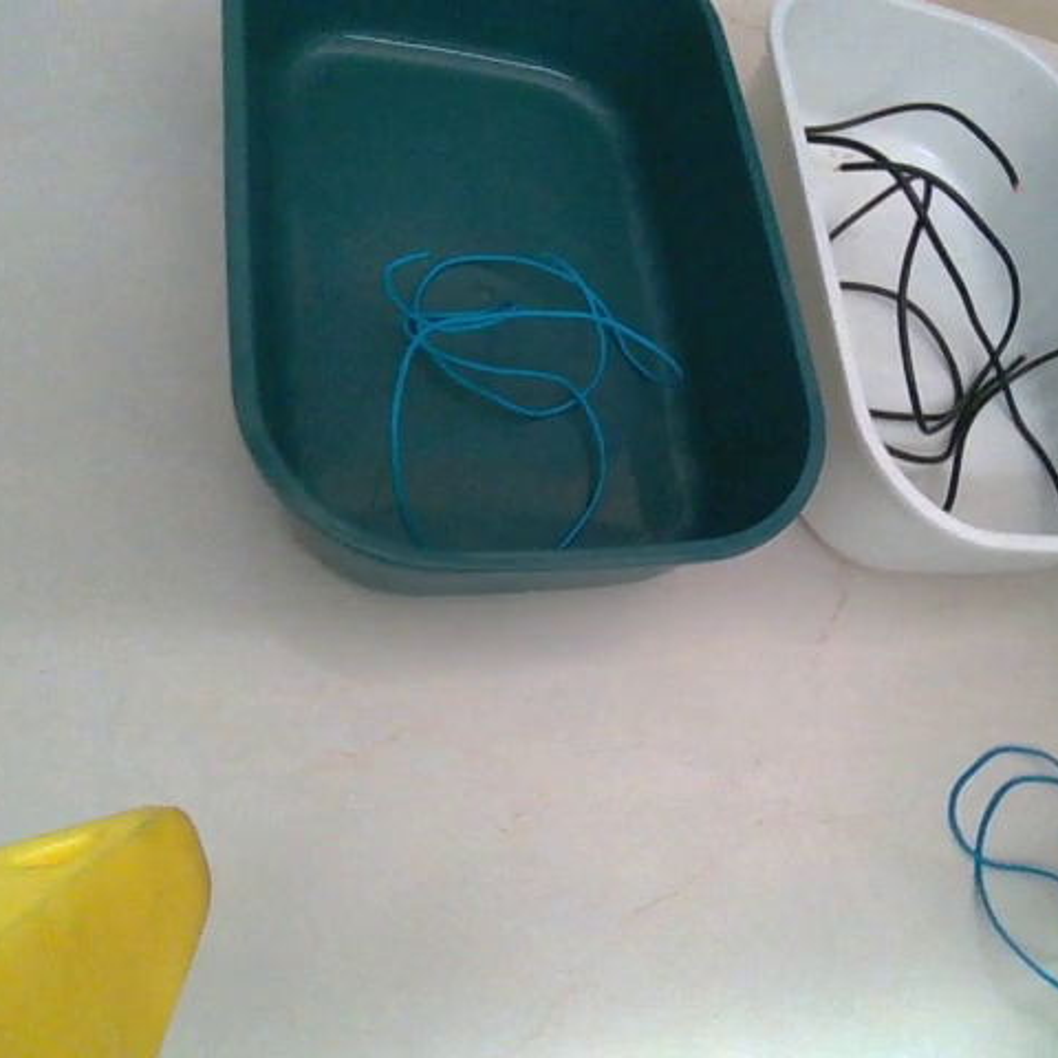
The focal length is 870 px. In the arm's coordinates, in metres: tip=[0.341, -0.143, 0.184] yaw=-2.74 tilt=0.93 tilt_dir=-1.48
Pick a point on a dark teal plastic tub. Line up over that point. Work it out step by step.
Dark teal plastic tub: pixel (574, 131)
Spot straight below the gripper: (406, 889)
Error right in the picture: about 0.037 m
Error up in the picture: about 0.282 m
Picture right, in the arm's axes = (cos(yaw), sin(yaw)) = (cos(-2.74), sin(-2.74)) = (-0.920, -0.391)
Picture up, in the arm's axes = (-sin(yaw), cos(yaw)) = (0.391, -0.920)
Move = error right * picture right + error up * picture up = 0.037 * (-0.920, -0.391) + 0.282 * (0.391, -0.920) = (0.076, -0.274) m
New position = tip + move = (0.341, -0.143) + (0.076, -0.274) = (0.417, -0.417) m
Distance to move = sqrt(0.076^2 + (-0.274)^2) = 0.284 m
Already lined up (within 0.02 m)? 0.284 >= 0.02, so no
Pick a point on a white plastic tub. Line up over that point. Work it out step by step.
White plastic tub: pixel (845, 56)
Spot straight below the gripper: (406, 889)
Error right in the picture: about 0.148 m
Error up in the picture: about 0.334 m
Picture right, in the arm's axes = (cos(yaw), sin(yaw)) = (cos(-2.74), sin(-2.74)) = (-0.920, -0.391)
Picture up, in the arm's axes = (-sin(yaw), cos(yaw)) = (0.391, -0.920)
Move = error right * picture right + error up * picture up = 0.148 * (-0.920, -0.391) + 0.334 * (0.391, -0.920) = (-0.006, -0.365) m
New position = tip + move = (0.341, -0.143) + (-0.006, -0.365) = (0.335, -0.508) m
Distance to move = sqrt((-0.006)^2 + (-0.365)^2) = 0.365 m
Already lined up (within 0.02 m)? 0.365 >= 0.02, so no
